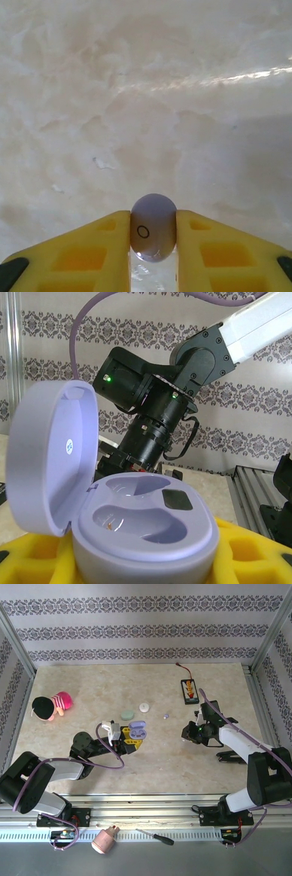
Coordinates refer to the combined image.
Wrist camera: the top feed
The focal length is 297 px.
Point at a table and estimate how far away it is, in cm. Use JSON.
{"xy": [226, 29], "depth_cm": 13.1}
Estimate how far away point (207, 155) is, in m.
0.15
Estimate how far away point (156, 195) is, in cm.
9.3
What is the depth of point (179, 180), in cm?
15.9
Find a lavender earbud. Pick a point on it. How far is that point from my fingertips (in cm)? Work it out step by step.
Where the fingertips would meet: at (152, 226), depth ~ 9.3 cm
Lavender earbud: at (153, 220), depth ~ 8.5 cm
Ahead = object depth - fingertip depth = 8.5 - 9.3 = -0.8 cm
Right of the fingertips ~ 0.0 cm
Down from the fingertips ~ -0.5 cm
Distance = sqrt(ahead**2 + right**2 + down**2) = sqrt((-0.8)**2 + 0.0**2 + (-0.5)**2) = 0.9 cm
